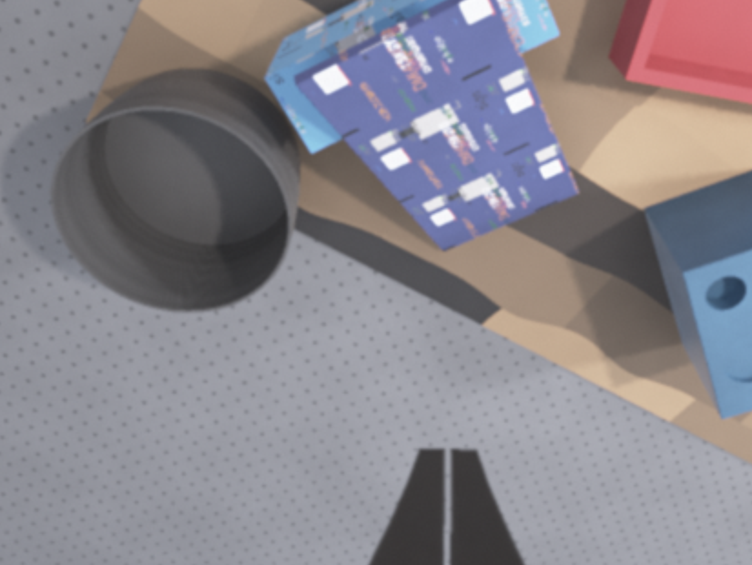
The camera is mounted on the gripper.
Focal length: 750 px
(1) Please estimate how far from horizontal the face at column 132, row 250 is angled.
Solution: 87°
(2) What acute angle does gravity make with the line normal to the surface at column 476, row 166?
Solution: 30°
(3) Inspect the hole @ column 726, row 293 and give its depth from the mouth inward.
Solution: 10 mm
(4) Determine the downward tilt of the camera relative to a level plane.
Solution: 56°
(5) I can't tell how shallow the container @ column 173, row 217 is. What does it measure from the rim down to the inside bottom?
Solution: 54 mm
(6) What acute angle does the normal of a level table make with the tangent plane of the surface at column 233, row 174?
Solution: 90°
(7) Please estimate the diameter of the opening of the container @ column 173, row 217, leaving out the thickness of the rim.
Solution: 96 mm
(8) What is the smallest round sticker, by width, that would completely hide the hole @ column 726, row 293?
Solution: 19 mm
